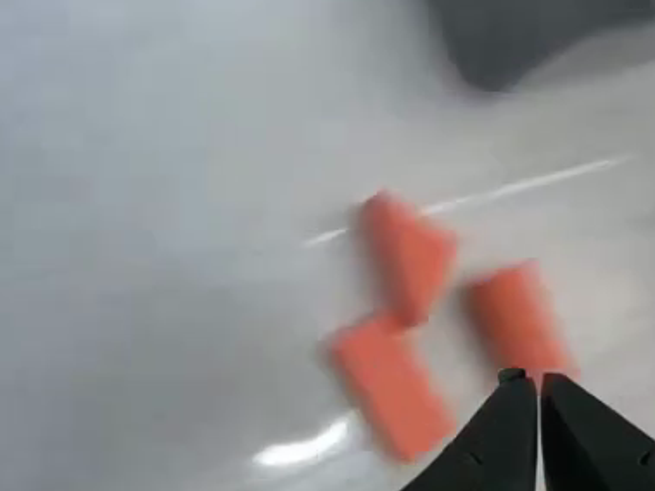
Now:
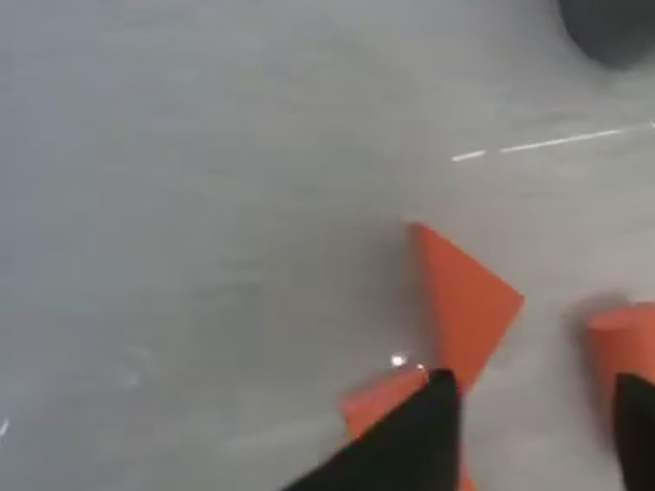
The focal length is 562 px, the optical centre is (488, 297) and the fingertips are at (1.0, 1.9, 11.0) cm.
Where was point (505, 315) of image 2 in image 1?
[445, 261]
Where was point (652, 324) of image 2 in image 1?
[526, 276]
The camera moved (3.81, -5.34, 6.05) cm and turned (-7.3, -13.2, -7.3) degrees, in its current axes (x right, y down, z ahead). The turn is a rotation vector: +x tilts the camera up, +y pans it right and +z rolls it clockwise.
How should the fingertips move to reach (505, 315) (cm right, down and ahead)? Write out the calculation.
Same point in image 1: (445, 261)
Lens distortion: small
Corrected for the turn = (445, 261) rotated by (7.3, 13.2, 7.3) degrees = (585, 190)
Disparity in y = 190 - 315 = -125 px
Pixels from centre = 190 - 297 = -107 px
Depth = (focal length * move down - pixels from centre * move ahead) / disparity = (562 * (-5.34) - (-107) * 6.05) / (-125) = (-3001.08 - (-647.35)) / (-125) = -2353.73 / (-125) = 18.8 cm
Right of the camera = (x - centre x) * depth / focal length = (505 - 488) * 18.8 / 562 = 0.6 cm
Down from the camera = (y - centre y) * depth / focal length = (315 - 297) * 18.8 / 562 = 0.6 cm
Offset = (right, down, depth) - fingertips = (0.6, 0.6, 18.8) - (1.0, 1.9, 11.0) = (-0.4, -1.3, 7.8) cm
Would closing now pinch that exact spot? no
